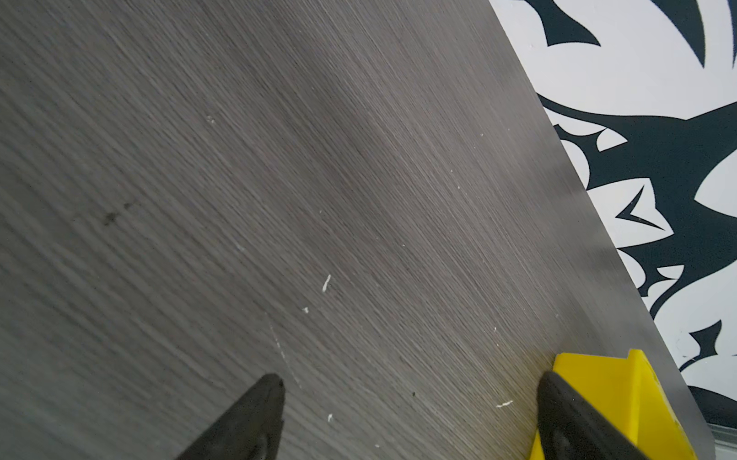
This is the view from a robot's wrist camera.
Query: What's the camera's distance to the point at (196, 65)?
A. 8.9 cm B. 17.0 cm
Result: B.
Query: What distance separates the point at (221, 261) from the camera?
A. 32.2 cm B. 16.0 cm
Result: B.
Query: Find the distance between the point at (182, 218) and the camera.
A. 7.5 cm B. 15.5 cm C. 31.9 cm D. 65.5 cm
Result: B.
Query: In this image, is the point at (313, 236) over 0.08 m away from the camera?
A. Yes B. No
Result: A.
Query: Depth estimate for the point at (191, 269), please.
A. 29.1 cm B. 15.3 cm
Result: B.
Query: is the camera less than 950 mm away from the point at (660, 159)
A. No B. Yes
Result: B.
